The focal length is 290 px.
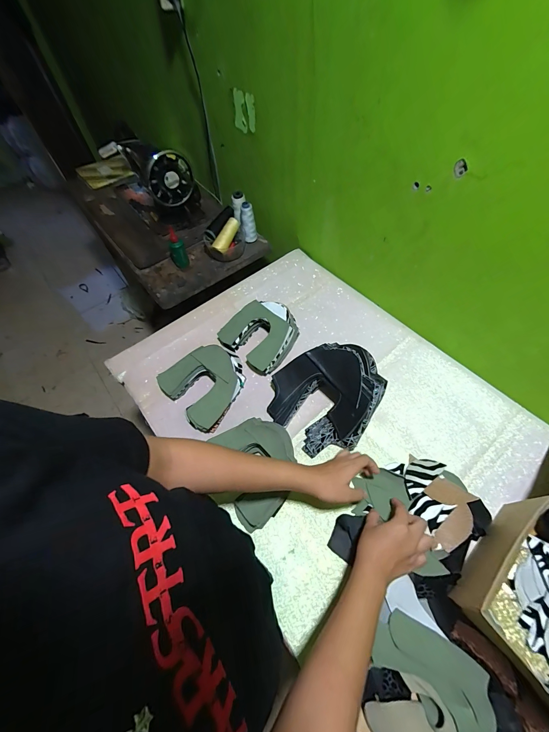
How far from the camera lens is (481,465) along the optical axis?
54.6cm

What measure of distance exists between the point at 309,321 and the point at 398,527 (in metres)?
0.488

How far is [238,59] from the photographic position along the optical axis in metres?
0.712

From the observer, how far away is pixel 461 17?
35.6 cm

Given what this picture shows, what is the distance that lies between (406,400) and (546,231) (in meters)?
0.349

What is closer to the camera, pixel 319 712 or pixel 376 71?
pixel 319 712

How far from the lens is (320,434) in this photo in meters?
0.567

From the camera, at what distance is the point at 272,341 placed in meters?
0.654

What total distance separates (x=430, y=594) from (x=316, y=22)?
0.930 meters

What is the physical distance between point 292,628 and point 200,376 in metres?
0.474

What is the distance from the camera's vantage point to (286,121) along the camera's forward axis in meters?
0.685

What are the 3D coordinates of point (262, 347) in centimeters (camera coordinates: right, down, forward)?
(-2.7, -4.1, 65.8)

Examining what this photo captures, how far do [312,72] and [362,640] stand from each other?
2.920 feet

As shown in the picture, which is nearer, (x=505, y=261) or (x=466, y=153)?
(x=466, y=153)

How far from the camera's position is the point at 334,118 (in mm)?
560

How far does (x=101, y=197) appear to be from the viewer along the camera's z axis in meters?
1.050

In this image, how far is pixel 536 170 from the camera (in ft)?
1.287

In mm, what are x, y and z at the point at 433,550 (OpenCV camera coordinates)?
(249, 290, 463)

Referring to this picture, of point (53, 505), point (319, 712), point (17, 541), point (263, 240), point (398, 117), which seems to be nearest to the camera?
point (17, 541)

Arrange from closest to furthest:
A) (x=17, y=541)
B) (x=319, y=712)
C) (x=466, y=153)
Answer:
(x=17, y=541)
(x=319, y=712)
(x=466, y=153)

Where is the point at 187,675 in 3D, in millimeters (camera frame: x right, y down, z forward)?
(-49, 172, 164)

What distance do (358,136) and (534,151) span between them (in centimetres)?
28.6
